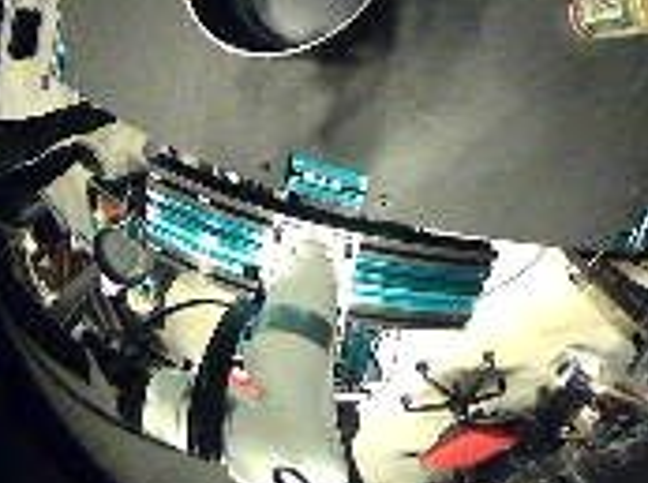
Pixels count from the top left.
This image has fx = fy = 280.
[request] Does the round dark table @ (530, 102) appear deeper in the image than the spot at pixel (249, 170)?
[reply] no
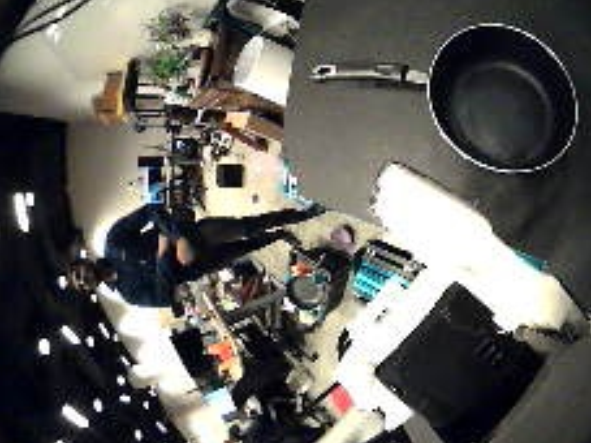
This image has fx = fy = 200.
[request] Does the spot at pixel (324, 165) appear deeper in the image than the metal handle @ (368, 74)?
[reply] yes
